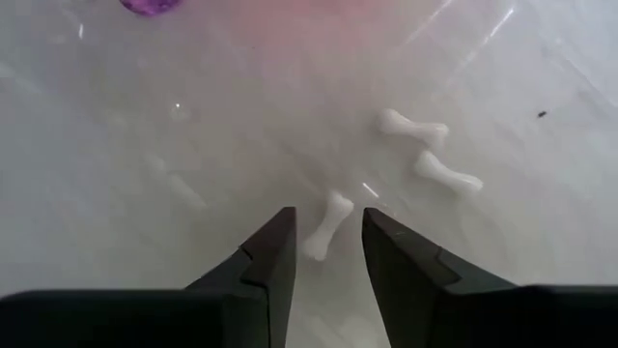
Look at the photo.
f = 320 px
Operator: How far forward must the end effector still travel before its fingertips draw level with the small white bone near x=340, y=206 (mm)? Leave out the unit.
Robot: 12
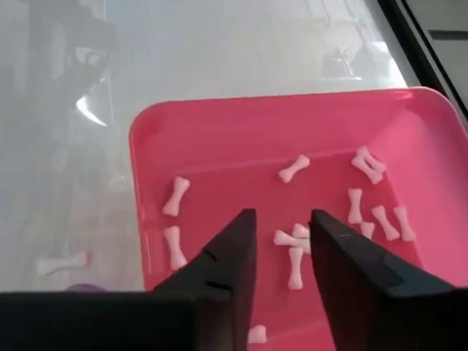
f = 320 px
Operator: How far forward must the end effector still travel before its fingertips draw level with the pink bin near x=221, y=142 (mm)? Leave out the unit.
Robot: 87
